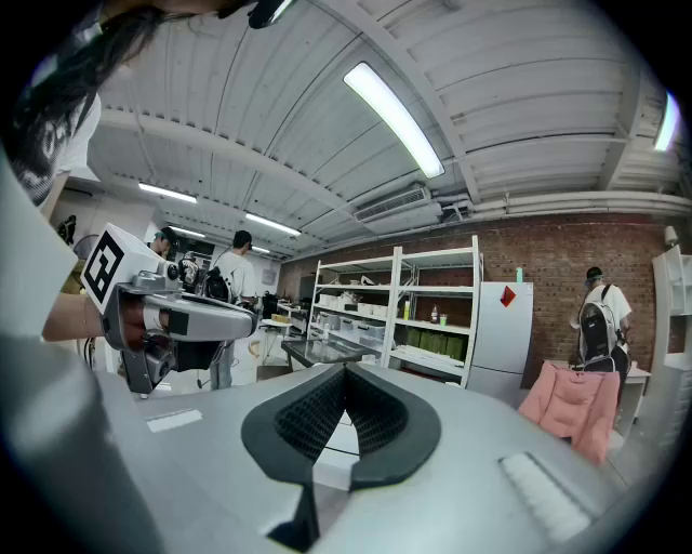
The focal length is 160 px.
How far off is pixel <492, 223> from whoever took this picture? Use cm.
182.1 cm.
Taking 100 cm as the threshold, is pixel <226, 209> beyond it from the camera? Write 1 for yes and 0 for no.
1
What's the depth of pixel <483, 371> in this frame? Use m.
1.203 m.
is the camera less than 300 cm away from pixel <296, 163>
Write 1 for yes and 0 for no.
1
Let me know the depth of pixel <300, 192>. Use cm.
267.8 cm.
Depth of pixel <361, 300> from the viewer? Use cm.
326.6 cm.
